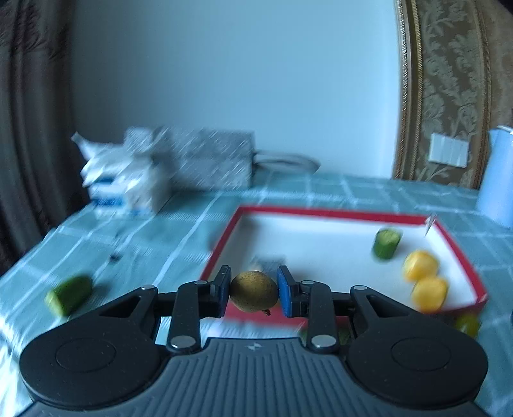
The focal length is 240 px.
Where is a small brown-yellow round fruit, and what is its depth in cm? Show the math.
Pixel: (254, 295)
Endpoints: (253, 270), (253, 312)
Apparent size = 312 - 270 = 42 px
Actual size ≈ 2.4 cm
Depth = focal length · actual size / apparent size = 240 · 2.4 / 42 = 13.7 cm
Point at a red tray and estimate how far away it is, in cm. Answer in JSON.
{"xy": [337, 212], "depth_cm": 33.9}
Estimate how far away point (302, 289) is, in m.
0.103
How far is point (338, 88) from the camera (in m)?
0.621
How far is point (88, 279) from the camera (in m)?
0.222
